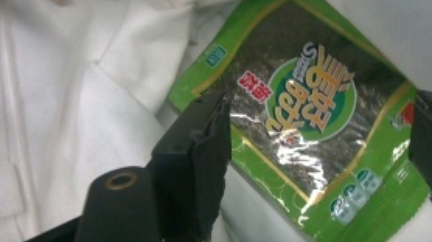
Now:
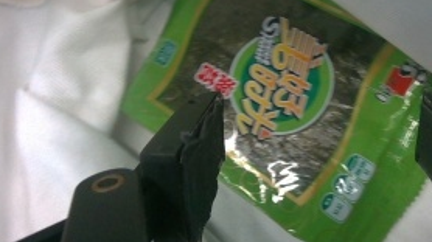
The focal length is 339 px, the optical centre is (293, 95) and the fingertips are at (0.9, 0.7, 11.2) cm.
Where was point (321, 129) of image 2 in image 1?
[339, 143]
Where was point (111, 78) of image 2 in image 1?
[165, 68]
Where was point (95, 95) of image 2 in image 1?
[149, 80]
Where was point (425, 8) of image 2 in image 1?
out of view
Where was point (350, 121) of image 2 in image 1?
[365, 141]
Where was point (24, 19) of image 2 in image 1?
[102, 7]
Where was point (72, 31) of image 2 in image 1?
[147, 23]
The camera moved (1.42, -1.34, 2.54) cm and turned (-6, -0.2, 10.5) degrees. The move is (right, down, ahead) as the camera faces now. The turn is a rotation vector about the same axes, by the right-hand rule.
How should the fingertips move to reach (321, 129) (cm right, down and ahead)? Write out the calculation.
Same point in image 1: (339, 143)
Lens distortion: small
Without the rotation = (339, 143) rotated by (6, 0.2, -10.5) degrees = (345, 98)
Shift in y = 98 - 129 = -31 px
Pixels from centre = 98 - 95 = 3 px
Depth = (focal length · move down - pixels from centre · move ahead) / shift = (339 · (-1.34) - 3 · 2.54) / (-31) = (-454.26 - 7.62) / (-31) = -461.88 / (-31) = 14.9 cm
Right of the camera = (x - centre x) · depth / focal length = (321 - 293) · 14.9 / 339 = 1.2 cm
Down from the camera = (y - centre y) · depth / focal length = (129 - 95) · 14.9 / 339 = 1.5 cm
Offset = (right, down, depth) - fingertips = (1.2, 1.5, 14.9) - (0.9, 0.7, 11.2) = (0.3, 0.8, 3.7) cm
Is that point where the fingertips would close? no
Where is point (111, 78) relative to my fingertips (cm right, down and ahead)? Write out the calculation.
Same point in image 1: (165, 68)
Lens distortion: small
Without the rotation = (165, 68) rotated by (6, 0.2, -10.5) degrees = (159, 56)
Shift in x = 159 - 111 = 48 px
Pixels from centre = 159 - 293 = -134 px
Depth = (focal length · move right - pixels from centre · move ahead) / shift = (339 · 1.42 - (-134) · 2.54) / 48 = (481.38 - (-340.36)) / 48 = 821.74 / 48 = 17.1 cm
Right of the camera = (x - centre x) · depth / focal length = (111 - 293) · 17.1 / 339 = -9.2 cm
Down from the camera = (y - centre y) · depth / focal length = (78 - 95) · 17.1 / 339 = -0.9 cm
Offset = (right, down, depth) - fingertips = (-9.2, -0.9, 17.1) - (0.9, 0.7, 11.2) = (-10.1, -1.6, 5.9) cm
Is that point where the fingertips would close? no
